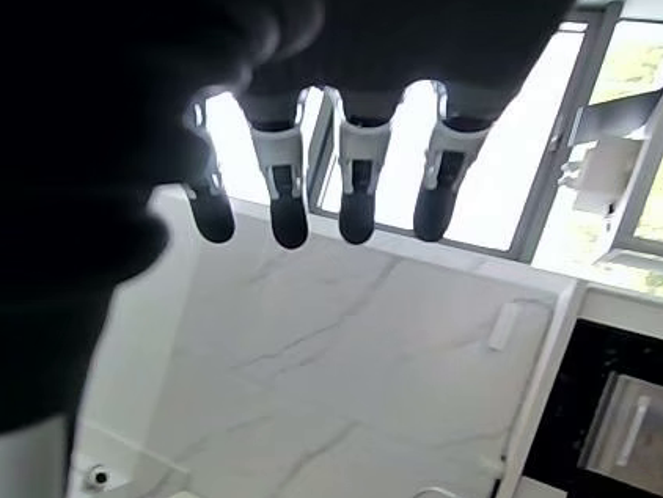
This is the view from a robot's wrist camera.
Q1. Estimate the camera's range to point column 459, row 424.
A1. Measured from the camera, point column 459, row 424 is 1.539 m away.

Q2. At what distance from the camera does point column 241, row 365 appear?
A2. The distance between the lens and point column 241, row 365 is 1.846 m.

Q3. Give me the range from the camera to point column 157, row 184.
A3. Looking through the camera, point column 157, row 184 is about 0.070 m away.

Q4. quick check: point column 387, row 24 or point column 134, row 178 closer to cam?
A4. Between point column 387, row 24 and point column 134, row 178, the lens is nearest to point column 134, row 178.

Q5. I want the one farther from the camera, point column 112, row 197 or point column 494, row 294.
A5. Between point column 112, row 197 and point column 494, row 294, the greater distance from the camera belongs to point column 494, row 294.

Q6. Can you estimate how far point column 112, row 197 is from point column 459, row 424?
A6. Taking depth into account, point column 459, row 424 and point column 112, row 197 are 1.638 m apart.

